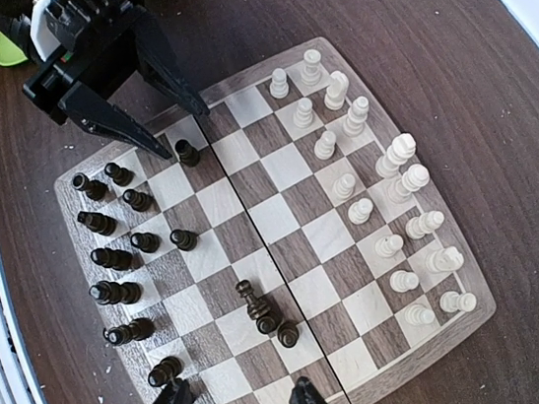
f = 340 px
Prompt: The dark pawn at (94, 188): nearer than 36 centimetres to the end effector's fingertips? Write 1 for yes and 0 for no.
Response: 1

Prompt: How far does the hand have to reach forward to get level with the board at (258, 201), in centimeters? Roughly is fine.
Response: approximately 17 centimetres

Prompt: Sighting down the gripper, is the board at (258, 201) within 3 centimetres of that line? Write 1 for yes and 0 for no.
Response: 1

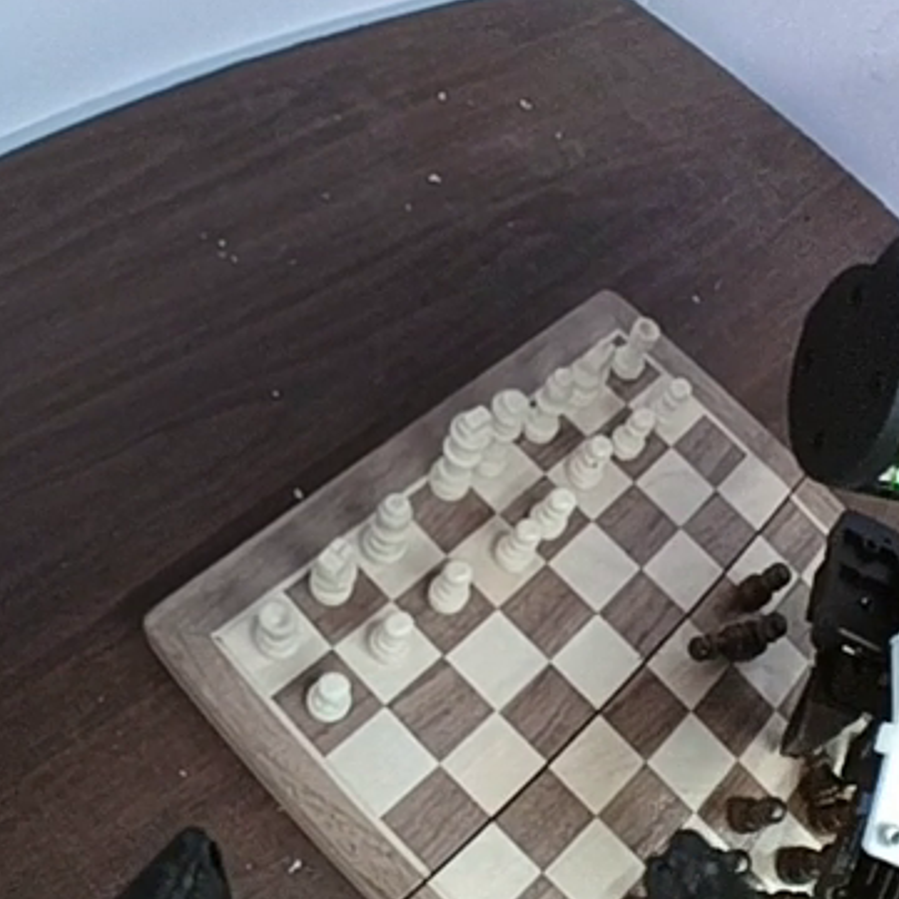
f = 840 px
Prompt: The dark pawn at (738, 641): nearer than 62 centimetres to the end effector's fingertips? Write 1 for yes and 0 for no.
Response: 1

Prompt: How far does the hand have to reach forward to get level with the board at (504, 770), in centimeters? Roughly is fine.
Response: approximately 16 centimetres

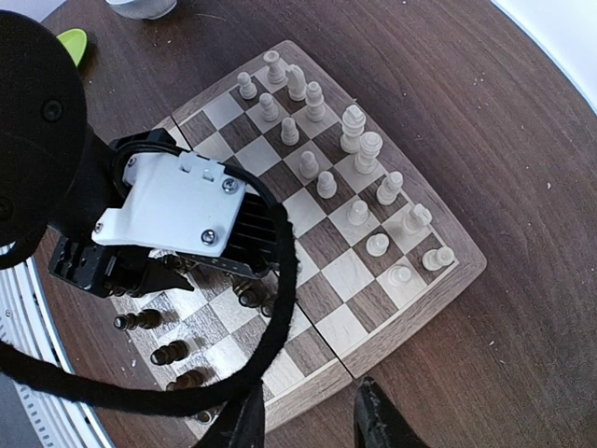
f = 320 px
Prompt: The dark pawn at (177, 350): nearer than 30 centimetres to the end effector's fingertips? Write 1 for yes and 0 for no.
Response: 1

Prompt: How far does the hand have to reach forward to get level with the board at (353, 317), in centimeters? Roughly is fine.
Response: approximately 12 centimetres

